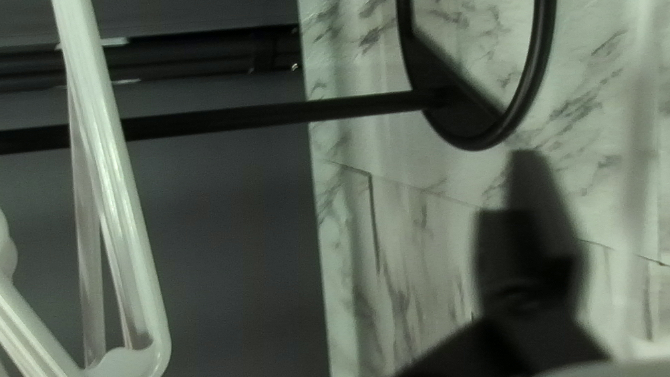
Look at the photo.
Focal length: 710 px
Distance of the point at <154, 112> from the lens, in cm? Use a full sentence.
The distance from the camera to the point at <154, 112> is 77.1 centimetres.
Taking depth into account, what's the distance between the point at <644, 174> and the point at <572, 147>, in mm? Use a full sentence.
Taking depth into account, the point at <644, 174> and the point at <572, 147> are 44 millimetres apart.
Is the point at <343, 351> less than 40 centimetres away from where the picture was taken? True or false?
False.
